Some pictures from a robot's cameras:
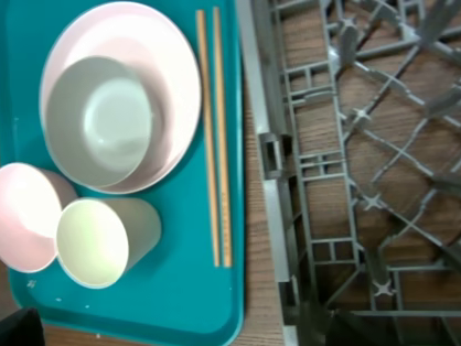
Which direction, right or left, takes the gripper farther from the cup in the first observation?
Right
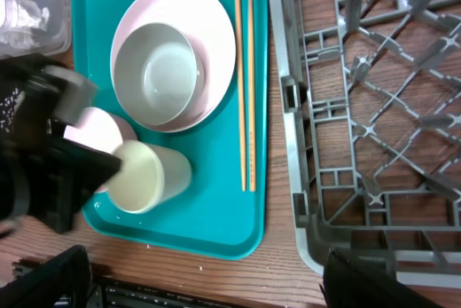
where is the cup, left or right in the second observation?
Left
